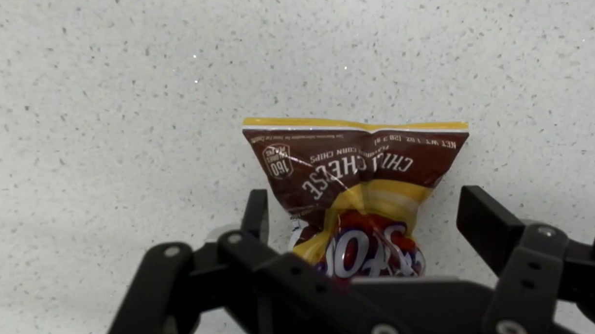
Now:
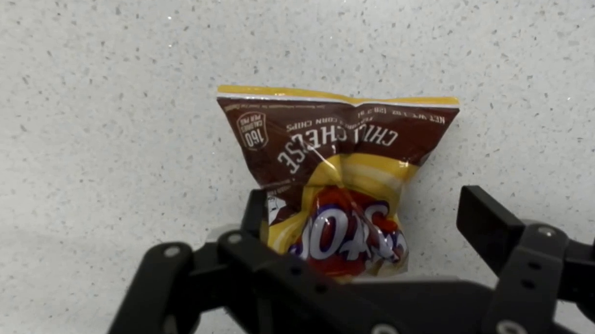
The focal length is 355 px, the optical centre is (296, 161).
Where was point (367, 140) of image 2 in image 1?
[384, 166]
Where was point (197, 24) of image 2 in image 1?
[221, 61]
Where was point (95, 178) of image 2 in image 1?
[129, 205]
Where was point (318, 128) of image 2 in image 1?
[339, 159]
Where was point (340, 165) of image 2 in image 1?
[361, 192]
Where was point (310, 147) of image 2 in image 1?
[333, 177]
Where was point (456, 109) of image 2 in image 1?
[466, 134]
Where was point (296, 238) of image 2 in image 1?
[321, 257]
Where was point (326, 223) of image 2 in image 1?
[349, 244]
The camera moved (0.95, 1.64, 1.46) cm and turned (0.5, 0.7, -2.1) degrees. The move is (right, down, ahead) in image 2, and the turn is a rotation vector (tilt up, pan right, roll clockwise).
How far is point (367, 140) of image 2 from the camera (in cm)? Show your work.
Match in image 1: (384, 166)
Lens distortion: small
Corrected for the turn = (384, 166) rotated by (-0.5, -0.7, 2.1) degrees = (379, 172)
Disparity in y = 172 - 140 = 32 px
Pixels from centre = 172 - 161 = 11 px
Depth = (focal length × move down - pixels from centre × move ahead) / disparity = (355 × 1.64 - 11 × 1.46) / 32 = (582.2 - 16.06) / 32 = 566.14 / 32 = 17.7 cm
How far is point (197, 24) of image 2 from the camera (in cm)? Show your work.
Match in image 1: (221, 61)
Lens distortion: small
Corrected for the turn = (221, 61) rotated by (-0.5, -0.7, 2.1) degrees = (220, 61)
Disparity in y = 61 - 24 = 37 px
Pixels from centre = 61 - 161 = -100 px
Depth = (focal length × move down - pixels from centre × move ahead) / disparity = (355 × 1.64 - (-100) × 1.46) / 37 = (582.2 - (-146)) / 37 = 728.2 / 37 = 19.7 cm
